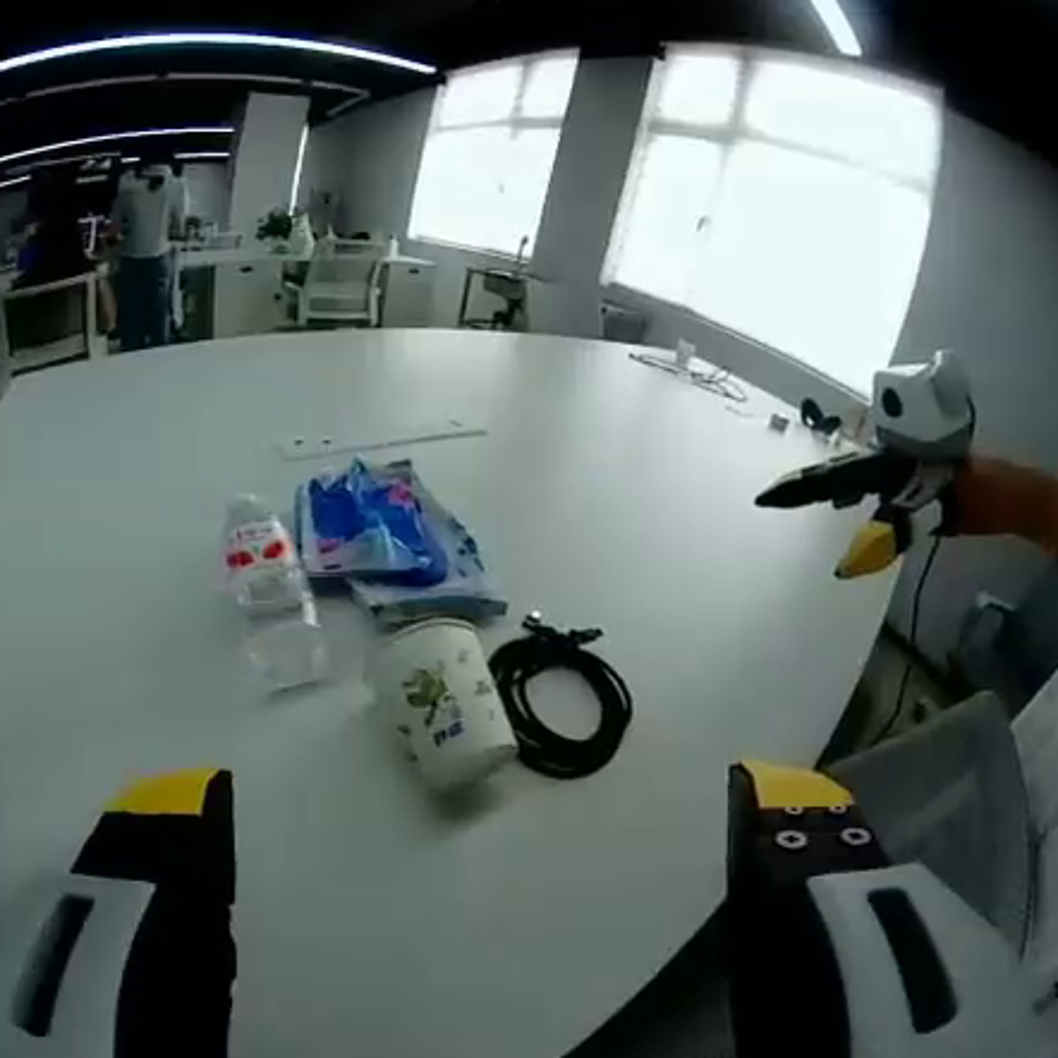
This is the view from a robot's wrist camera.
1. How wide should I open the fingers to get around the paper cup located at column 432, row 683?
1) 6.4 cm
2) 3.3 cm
1
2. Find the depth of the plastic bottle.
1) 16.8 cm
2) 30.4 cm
2
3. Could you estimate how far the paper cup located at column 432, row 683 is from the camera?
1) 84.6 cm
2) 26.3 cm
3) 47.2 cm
2
